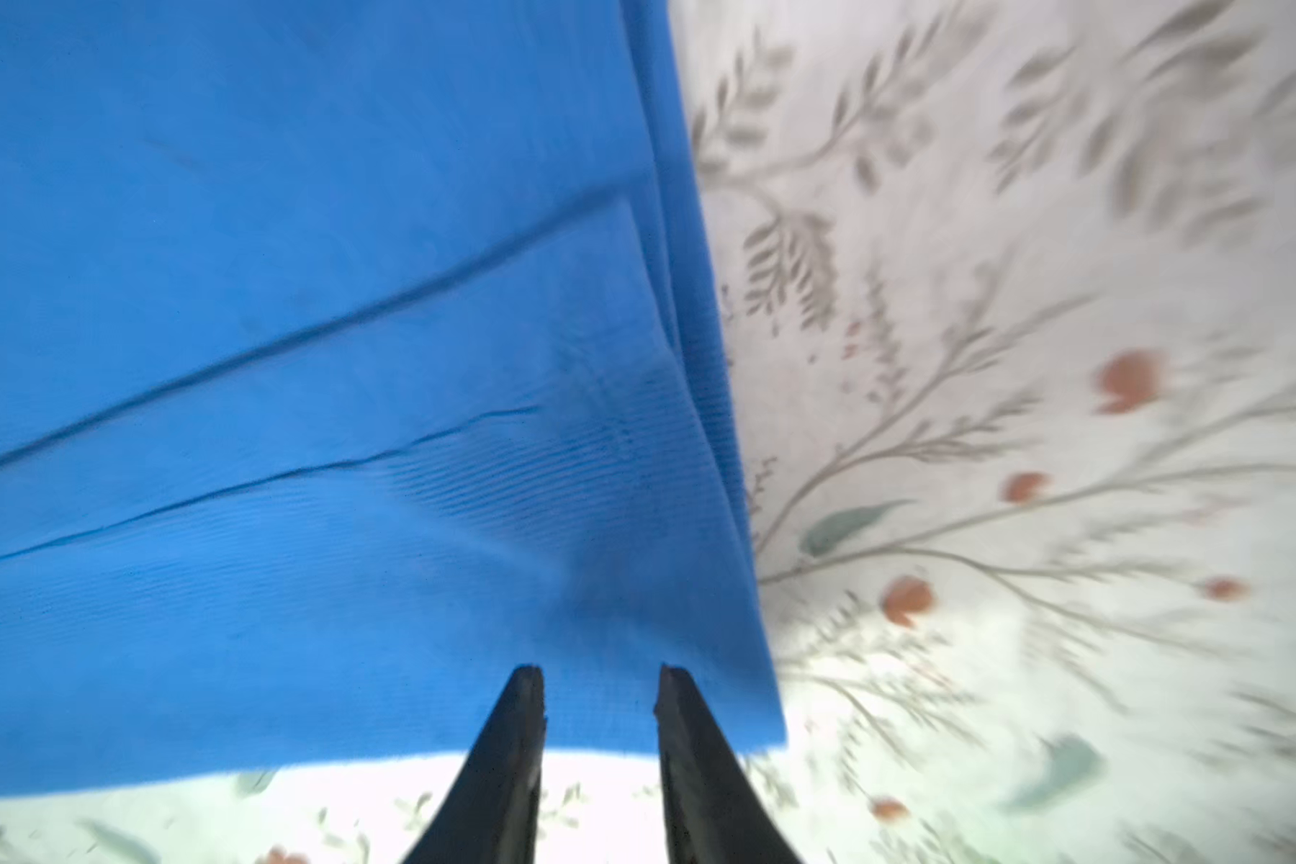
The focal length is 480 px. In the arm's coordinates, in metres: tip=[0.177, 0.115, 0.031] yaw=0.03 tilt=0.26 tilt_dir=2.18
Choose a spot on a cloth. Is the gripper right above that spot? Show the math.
Cloth: pixel (325, 439)
Going straight down, the gripper lands at: (609, 627)
Gap right in the picture ~ -0.060 m
Gap up in the picture ~ 0.043 m
Picture right, in the arm's axes = (cos(yaw), sin(yaw)) = (cos(0.03), sin(0.03)) = (1.000, 0.030)
Picture up, in the arm's axes = (-sin(yaw), cos(yaw)) = (-0.030, 1.000)
Move = gap right * picture right + gap up * picture up = -0.060 * (1.000, 0.030) + 0.043 * (-0.030, 1.000) = (-0.061, 0.041) m
Target = tip + move = (0.177, 0.115) + (-0.061, 0.041) = (0.116, 0.156) m
Distance to move = sqrt((-0.061)**2 + 0.041**2) = 0.073 m
Lined up (within 0.02 m)? 0.073 >= 0.02, so no
